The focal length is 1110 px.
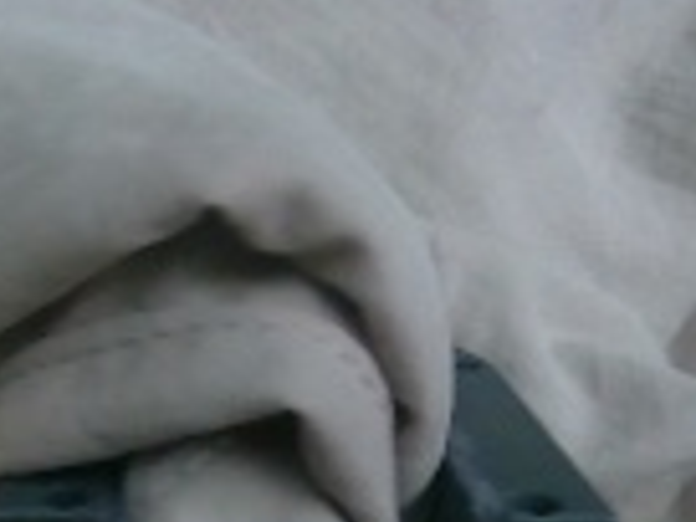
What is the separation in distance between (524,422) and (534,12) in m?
0.054

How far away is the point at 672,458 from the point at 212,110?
0.058 metres

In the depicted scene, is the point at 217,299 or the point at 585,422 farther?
the point at 585,422

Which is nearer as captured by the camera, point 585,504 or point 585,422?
point 585,504

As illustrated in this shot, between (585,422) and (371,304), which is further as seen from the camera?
(585,422)

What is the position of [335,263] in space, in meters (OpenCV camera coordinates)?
(-0.001, 0.000, 0.079)

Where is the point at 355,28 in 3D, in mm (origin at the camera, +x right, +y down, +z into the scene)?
(0, -22, 112)

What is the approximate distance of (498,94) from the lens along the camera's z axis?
0.399 feet

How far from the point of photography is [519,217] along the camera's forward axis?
0.119m

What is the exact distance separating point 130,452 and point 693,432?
0.187 feet

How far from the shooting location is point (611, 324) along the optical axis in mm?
119

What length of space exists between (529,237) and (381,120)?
0.067 feet

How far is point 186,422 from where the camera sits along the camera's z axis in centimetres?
7.6

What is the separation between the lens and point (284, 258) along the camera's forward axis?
0.260 feet

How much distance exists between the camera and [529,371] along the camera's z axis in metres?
0.109

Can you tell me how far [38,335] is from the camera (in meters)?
0.078

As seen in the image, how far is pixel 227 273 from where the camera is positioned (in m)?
0.079

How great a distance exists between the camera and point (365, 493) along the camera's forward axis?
0.078 m

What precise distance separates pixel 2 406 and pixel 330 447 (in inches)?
0.92

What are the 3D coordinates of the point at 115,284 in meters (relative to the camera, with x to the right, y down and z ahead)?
(-0.017, 0.002, 0.078)
